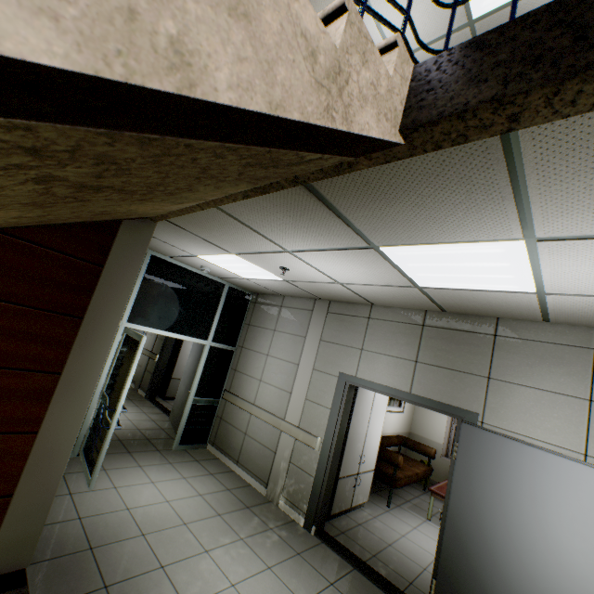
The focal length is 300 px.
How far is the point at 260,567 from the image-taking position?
321cm

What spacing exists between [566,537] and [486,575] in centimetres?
81

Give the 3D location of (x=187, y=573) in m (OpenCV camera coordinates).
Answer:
(-1.07, 2.68, 2.88)

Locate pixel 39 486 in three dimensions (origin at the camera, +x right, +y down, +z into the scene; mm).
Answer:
(-2193, 1616, 2529)

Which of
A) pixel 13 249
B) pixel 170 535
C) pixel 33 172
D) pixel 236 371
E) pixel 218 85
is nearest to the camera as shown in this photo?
pixel 218 85

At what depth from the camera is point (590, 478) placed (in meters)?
2.36

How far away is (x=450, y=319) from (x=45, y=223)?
4214 mm

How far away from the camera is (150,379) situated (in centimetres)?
834

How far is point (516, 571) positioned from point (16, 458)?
430cm

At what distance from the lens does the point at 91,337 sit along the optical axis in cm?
272

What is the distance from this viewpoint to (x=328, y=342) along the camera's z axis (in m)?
4.88

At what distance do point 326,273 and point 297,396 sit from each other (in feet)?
7.86

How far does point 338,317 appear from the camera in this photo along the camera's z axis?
489 cm

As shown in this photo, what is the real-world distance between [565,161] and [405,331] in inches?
124

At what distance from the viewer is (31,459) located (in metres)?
2.48

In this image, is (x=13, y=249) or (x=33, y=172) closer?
(x=33, y=172)

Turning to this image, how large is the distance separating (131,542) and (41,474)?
1248mm

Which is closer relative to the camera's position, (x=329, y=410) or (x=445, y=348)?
(x=445, y=348)

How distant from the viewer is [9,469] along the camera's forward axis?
7.90ft

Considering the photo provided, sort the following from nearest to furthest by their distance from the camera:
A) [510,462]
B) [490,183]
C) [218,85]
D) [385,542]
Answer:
[218,85] → [490,183] → [510,462] → [385,542]

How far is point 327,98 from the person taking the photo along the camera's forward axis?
2.65ft

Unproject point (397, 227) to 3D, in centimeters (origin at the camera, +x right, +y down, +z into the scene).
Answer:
(68, -47, 200)

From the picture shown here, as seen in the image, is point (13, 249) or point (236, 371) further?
point (236, 371)
